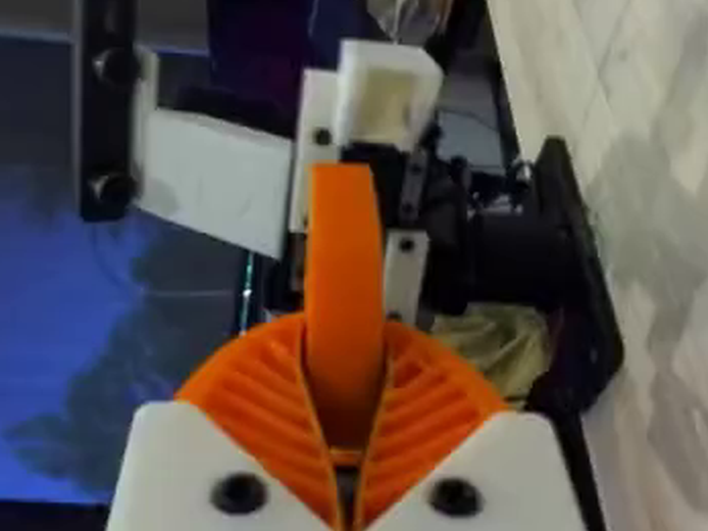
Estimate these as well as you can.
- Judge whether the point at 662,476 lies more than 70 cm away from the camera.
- no
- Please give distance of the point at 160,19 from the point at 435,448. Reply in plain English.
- Around 356.9 cm, point to point.
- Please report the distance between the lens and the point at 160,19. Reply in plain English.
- 340.7 cm from the camera.
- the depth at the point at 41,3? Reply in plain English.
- The depth is 325.9 cm.
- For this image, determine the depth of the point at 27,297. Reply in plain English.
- It's roughly 258.3 cm from the lens.
